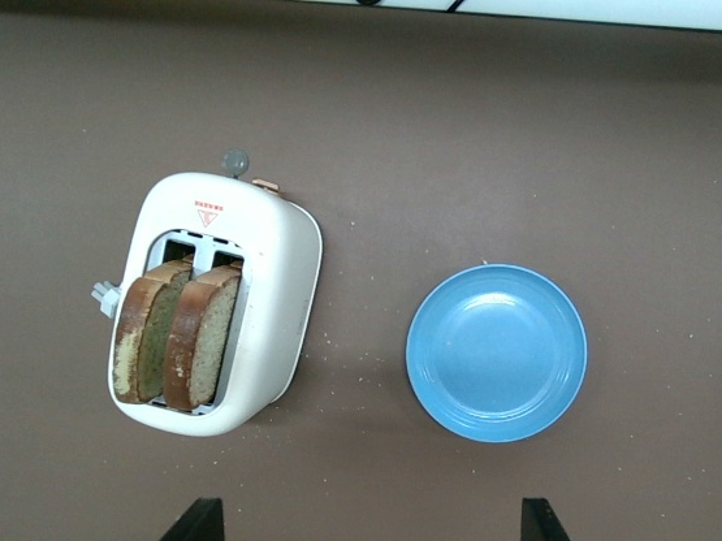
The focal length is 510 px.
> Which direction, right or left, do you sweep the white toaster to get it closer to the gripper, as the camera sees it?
Right.
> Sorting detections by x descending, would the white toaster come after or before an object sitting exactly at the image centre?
After.
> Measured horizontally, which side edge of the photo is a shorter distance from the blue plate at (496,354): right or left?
Right.
